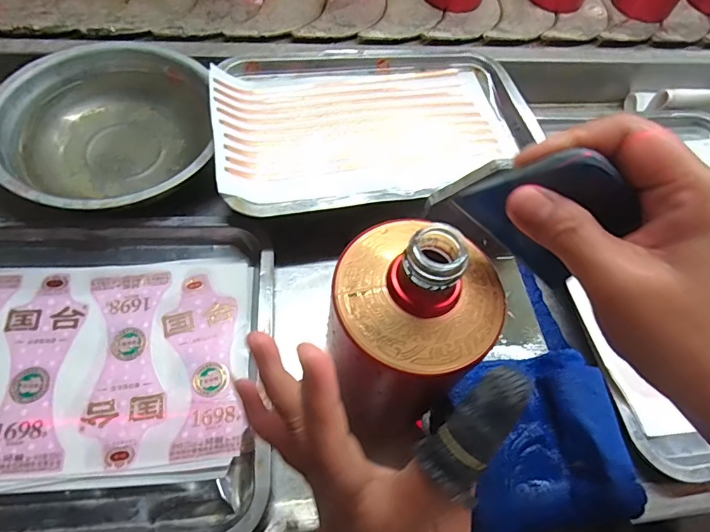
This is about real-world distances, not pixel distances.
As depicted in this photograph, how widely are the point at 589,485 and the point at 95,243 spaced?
427 mm

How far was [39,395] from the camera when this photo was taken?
0.337 metres

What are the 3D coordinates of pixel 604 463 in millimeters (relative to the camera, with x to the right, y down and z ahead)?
(169, 134, 309)

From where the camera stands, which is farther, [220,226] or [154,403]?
[220,226]

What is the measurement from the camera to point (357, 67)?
48.1 cm

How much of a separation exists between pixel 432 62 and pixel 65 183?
38.8 centimetres

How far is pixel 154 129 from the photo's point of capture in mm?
467

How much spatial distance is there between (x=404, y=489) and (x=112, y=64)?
1.555 feet

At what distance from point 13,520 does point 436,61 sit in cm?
53.6

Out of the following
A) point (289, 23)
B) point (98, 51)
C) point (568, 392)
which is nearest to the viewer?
point (568, 392)

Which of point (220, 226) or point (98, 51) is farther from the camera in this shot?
point (98, 51)

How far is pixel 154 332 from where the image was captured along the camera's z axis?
1.199 ft

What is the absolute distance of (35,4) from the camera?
514 mm

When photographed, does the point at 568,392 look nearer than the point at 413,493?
No

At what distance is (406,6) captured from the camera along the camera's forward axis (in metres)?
0.581

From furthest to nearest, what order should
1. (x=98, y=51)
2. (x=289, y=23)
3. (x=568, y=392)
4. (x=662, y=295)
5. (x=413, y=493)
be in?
(x=289, y=23)
(x=98, y=51)
(x=568, y=392)
(x=413, y=493)
(x=662, y=295)

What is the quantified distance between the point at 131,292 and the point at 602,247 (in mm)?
347

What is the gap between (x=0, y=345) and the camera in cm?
35.0

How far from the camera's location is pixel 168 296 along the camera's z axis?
38.1 cm

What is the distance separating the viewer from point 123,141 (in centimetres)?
45.7

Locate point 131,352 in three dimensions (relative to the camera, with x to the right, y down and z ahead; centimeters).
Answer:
(-17.5, 6.7, 35.7)

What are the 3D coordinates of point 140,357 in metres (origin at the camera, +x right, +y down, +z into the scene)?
(-0.168, 0.072, 0.356)

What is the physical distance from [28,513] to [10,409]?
0.244 ft
